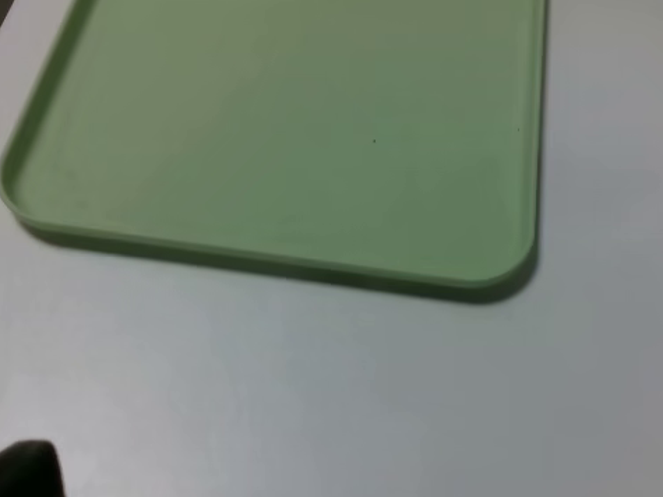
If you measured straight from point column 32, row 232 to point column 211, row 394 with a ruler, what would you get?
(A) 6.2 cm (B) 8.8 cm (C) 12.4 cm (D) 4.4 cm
(C)
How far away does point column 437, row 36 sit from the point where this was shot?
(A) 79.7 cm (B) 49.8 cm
(B)
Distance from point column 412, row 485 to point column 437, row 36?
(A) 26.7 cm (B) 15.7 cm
(A)
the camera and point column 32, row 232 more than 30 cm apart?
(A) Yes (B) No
(A)
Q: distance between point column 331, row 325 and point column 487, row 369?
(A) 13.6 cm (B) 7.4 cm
(B)
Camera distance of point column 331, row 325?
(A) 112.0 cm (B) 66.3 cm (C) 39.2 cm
(C)
